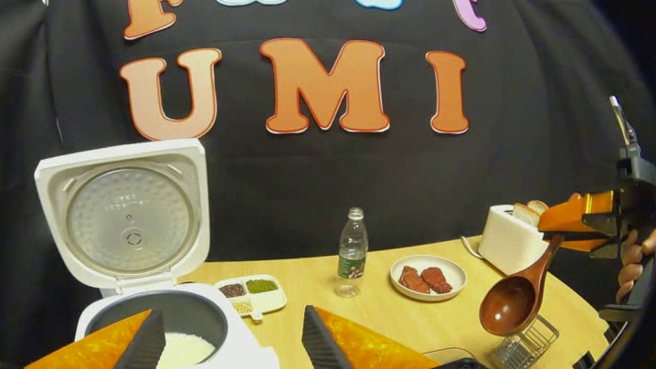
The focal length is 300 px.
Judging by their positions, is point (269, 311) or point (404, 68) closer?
point (269, 311)

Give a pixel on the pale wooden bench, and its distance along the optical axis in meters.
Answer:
(375, 311), 0.578 meters

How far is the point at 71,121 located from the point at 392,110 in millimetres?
1025

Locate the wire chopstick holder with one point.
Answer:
[525,342]

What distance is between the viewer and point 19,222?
0.446 m

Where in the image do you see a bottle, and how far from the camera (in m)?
[351,252], 0.603 m

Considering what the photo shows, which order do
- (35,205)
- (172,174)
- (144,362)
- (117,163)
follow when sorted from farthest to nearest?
(35,205), (172,174), (117,163), (144,362)

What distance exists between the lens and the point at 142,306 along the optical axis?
0.351 m

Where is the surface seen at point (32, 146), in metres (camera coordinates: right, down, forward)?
(-0.839, -0.149, 0.519)

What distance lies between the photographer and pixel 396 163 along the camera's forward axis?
849mm

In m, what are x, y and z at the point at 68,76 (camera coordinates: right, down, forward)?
(-0.813, -0.445, 0.619)

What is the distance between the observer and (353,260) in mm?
604

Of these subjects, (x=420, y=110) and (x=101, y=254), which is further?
(x=420, y=110)

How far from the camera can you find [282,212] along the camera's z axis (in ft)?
2.758

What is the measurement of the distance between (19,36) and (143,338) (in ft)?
3.524

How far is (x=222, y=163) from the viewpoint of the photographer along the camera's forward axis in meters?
0.785

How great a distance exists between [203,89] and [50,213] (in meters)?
0.596

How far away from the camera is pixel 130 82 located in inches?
26.99

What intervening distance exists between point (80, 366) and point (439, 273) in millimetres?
790

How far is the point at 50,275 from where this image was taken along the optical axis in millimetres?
539
